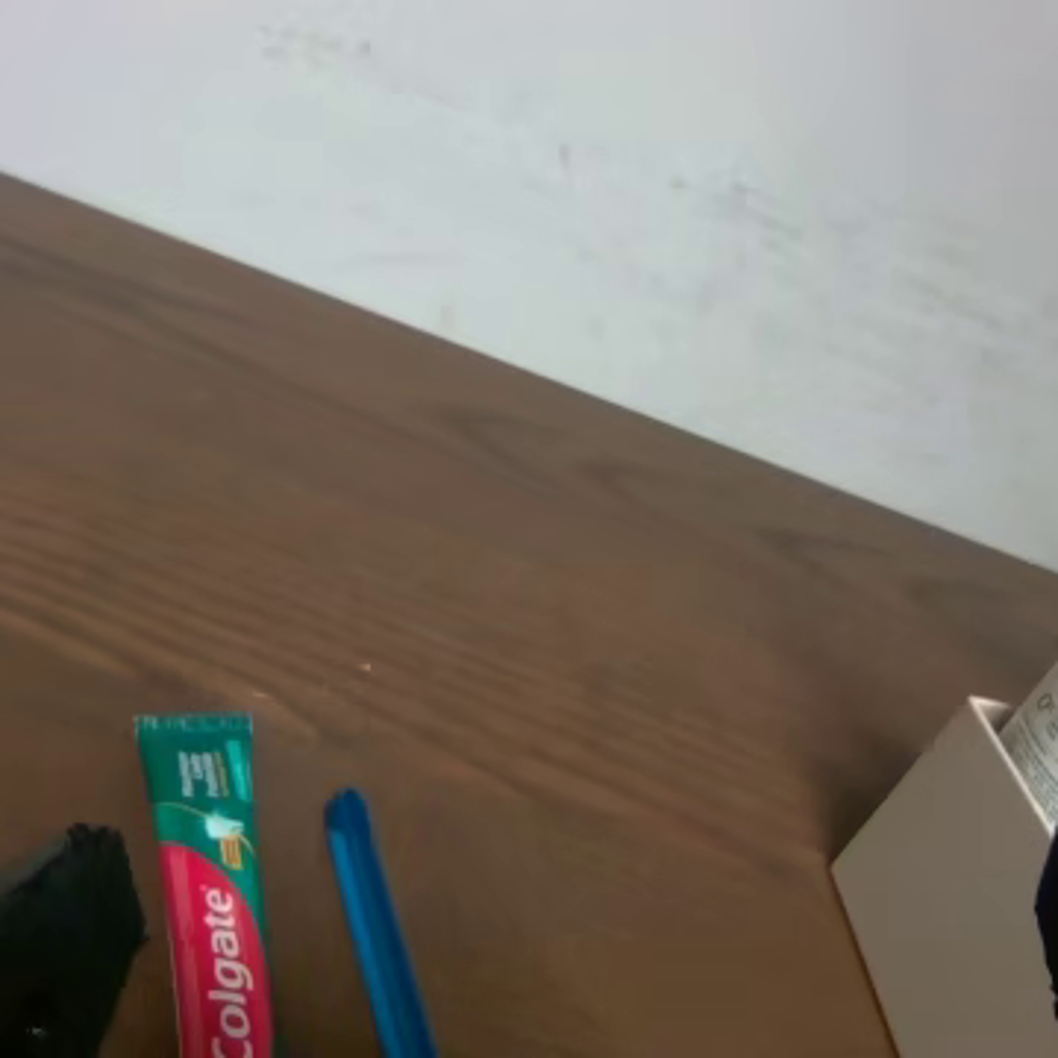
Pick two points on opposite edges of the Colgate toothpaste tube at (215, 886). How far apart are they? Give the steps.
Physical size ≈ 2.4 cm
Edge pixels: (164, 890), (261, 883)
Size in the image = √((261 − 164)² + (890 − 883)²) = 97 px
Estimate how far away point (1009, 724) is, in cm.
30.9
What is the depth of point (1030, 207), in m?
0.551
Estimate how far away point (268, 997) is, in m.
0.240
